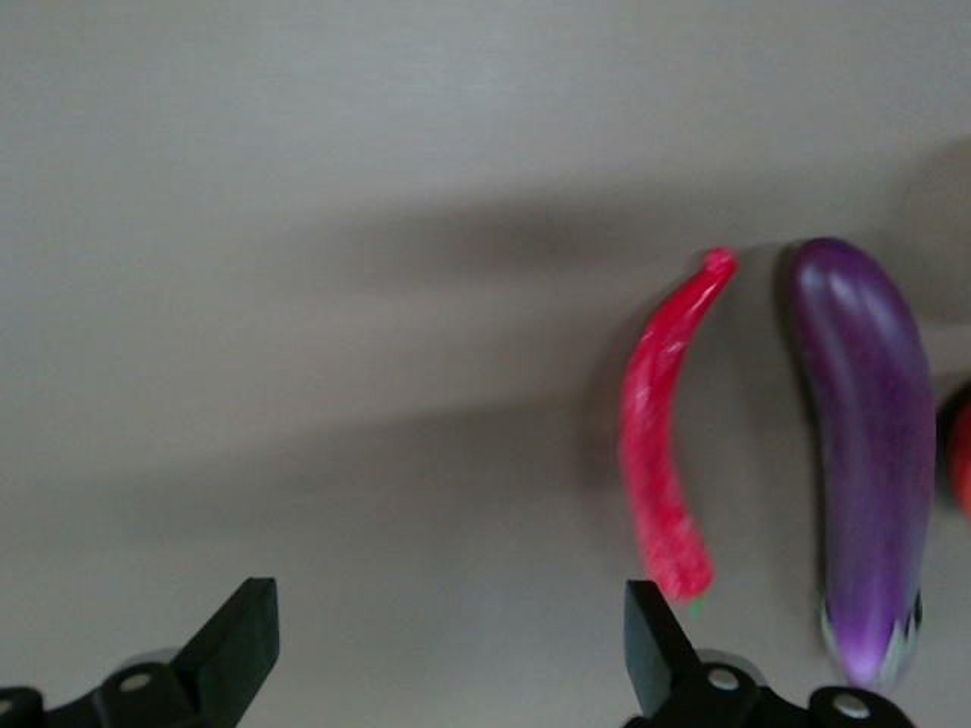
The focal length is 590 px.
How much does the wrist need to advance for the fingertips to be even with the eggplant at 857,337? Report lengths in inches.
2.4 in
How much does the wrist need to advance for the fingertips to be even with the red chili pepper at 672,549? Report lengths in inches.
3.8 in
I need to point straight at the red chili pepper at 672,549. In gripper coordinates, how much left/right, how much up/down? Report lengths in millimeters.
92 mm to the right / 26 mm down
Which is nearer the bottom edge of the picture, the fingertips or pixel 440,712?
pixel 440,712
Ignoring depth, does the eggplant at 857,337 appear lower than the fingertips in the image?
no
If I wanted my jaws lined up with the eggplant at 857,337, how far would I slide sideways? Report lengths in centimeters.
14.8 cm to the right
